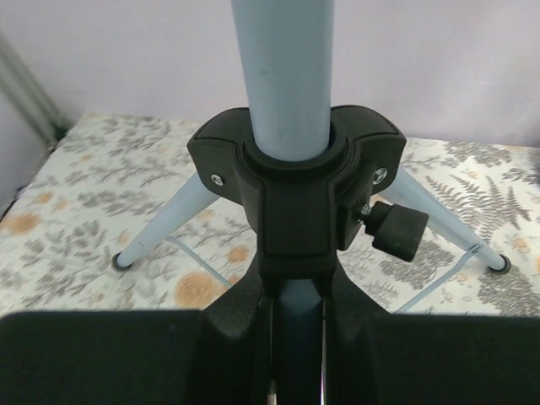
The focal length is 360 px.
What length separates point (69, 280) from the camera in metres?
0.382

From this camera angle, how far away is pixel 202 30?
16.06 inches

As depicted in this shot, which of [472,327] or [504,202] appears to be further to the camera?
[504,202]

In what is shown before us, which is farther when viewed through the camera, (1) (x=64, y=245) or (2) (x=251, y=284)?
(1) (x=64, y=245)

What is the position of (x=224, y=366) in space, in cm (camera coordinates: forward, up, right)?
(4.8, -2.2, -0.6)

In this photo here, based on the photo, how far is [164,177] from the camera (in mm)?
459

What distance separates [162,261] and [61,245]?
11.7 centimetres

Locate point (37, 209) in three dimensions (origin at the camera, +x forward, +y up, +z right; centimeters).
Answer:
(44.5, -0.8, -26.7)

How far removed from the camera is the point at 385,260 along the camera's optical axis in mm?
358

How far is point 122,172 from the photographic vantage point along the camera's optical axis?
0.470 metres

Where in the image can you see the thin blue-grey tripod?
(284, 76)

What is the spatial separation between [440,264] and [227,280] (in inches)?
8.40

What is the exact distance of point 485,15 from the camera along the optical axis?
332mm

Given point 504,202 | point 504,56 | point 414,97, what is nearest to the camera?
point 504,56

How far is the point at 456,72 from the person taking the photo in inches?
15.07

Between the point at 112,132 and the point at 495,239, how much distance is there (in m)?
0.499

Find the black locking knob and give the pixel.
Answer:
(394, 230)

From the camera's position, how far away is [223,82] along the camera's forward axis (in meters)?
0.458

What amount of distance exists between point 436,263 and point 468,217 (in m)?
0.074

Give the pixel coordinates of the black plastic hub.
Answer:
(297, 180)
